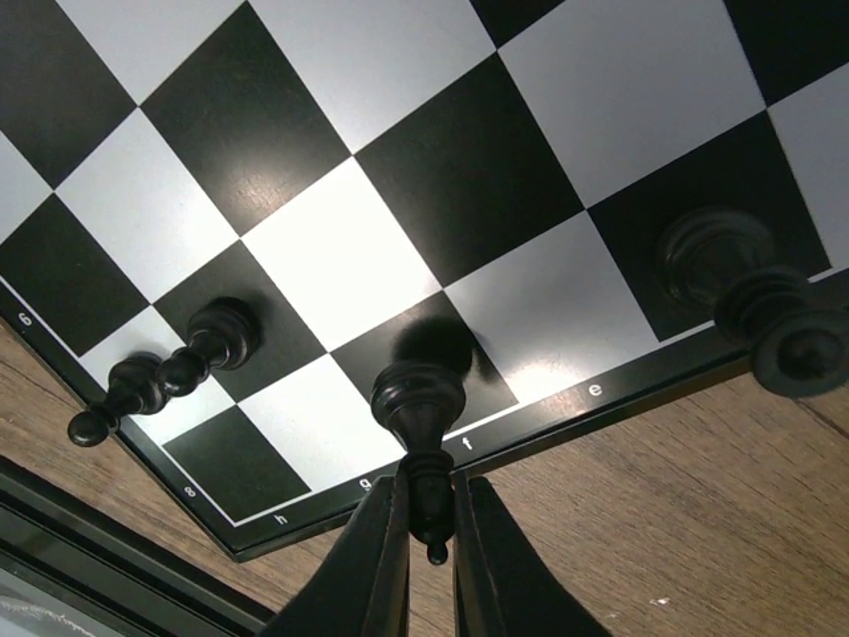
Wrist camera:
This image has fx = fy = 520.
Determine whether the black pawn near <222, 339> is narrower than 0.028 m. Yes
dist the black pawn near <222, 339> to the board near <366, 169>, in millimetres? It's about 49 mm.
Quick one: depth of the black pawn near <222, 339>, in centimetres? About 11.3 cm from the camera.
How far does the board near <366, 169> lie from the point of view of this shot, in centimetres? Its depth is about 9.9 cm.
